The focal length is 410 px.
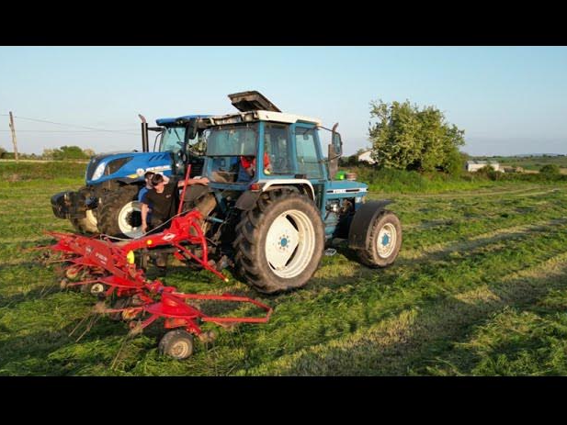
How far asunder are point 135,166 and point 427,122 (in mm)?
23530

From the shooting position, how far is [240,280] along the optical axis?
5.97 m

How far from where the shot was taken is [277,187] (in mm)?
5385

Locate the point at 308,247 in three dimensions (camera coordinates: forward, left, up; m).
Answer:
(5.61, -0.34, -0.48)

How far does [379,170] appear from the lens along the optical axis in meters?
27.4

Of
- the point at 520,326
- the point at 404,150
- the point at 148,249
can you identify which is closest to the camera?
the point at 520,326

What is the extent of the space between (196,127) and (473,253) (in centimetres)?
566

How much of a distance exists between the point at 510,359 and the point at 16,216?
13.4m

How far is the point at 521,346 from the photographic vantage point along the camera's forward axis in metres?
3.85

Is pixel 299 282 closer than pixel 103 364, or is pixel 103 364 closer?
pixel 103 364

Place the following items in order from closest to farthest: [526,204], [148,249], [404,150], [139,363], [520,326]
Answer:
[139,363], [520,326], [148,249], [526,204], [404,150]

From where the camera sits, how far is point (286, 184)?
222 inches

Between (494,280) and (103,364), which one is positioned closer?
(103,364)

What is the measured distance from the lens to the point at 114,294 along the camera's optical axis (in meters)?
5.12

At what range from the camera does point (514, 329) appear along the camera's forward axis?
4182 millimetres

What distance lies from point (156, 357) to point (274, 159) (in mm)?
3225

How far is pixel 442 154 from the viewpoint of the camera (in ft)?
91.9

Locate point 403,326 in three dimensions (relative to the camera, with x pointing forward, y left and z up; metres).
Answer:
(4.36, -1.27, -1.21)

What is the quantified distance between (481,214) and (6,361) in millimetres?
12902

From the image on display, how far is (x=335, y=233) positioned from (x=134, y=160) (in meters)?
4.48

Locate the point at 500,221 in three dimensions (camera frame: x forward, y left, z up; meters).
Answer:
(11.36, -5.99, -0.25)

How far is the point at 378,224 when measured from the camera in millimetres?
6498

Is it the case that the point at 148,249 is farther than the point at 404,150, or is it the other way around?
the point at 404,150
